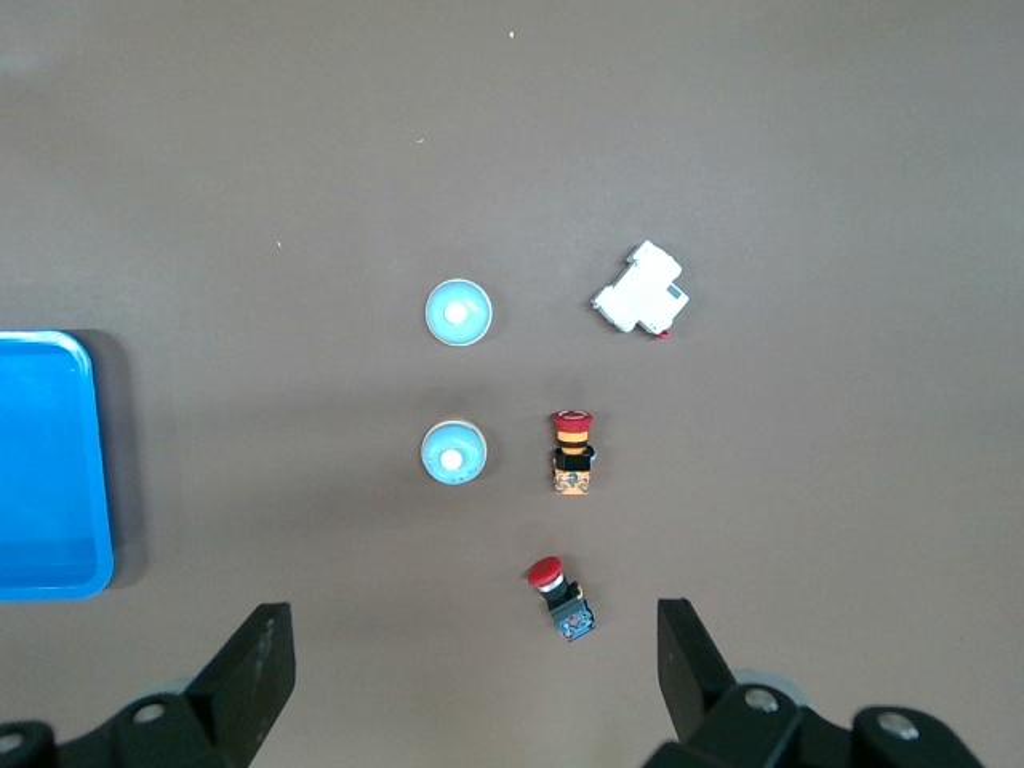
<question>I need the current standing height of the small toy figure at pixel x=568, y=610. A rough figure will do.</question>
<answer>I'd say 0.03 m.</answer>
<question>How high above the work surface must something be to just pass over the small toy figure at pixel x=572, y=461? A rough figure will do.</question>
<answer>It reaches 0.03 m.</answer>
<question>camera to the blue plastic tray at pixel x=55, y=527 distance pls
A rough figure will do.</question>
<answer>Roughly 0.62 m.</answer>
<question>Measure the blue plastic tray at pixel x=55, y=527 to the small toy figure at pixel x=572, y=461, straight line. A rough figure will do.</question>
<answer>roughly 0.53 m</answer>
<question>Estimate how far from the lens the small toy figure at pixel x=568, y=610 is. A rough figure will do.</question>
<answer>I'd estimate 0.61 m.</answer>
